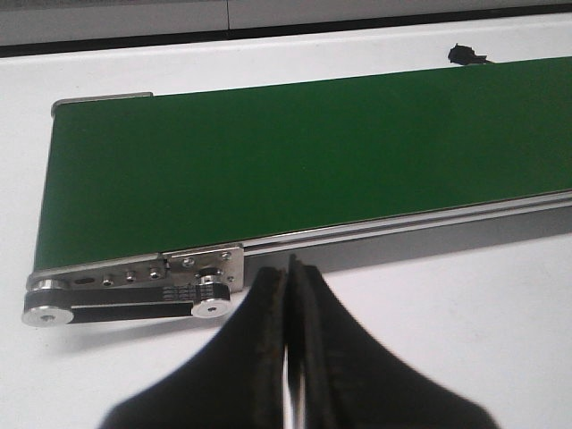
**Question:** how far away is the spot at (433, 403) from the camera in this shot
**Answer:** 2.4 in.

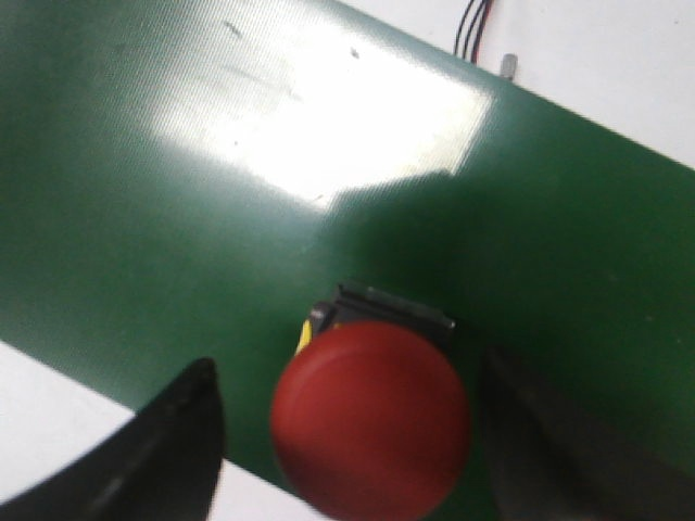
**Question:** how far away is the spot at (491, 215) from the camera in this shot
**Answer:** 6.6 in.

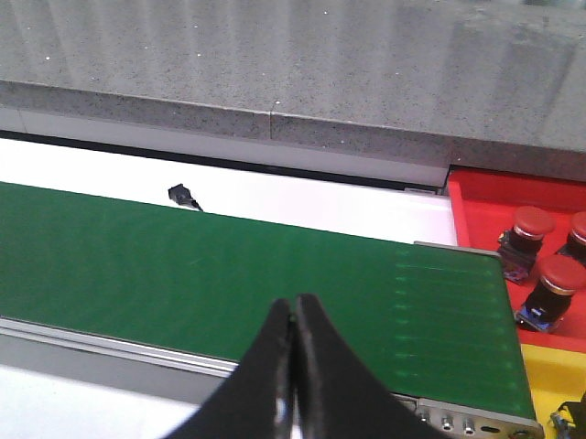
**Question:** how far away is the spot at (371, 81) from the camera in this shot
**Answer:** 24.5 in.

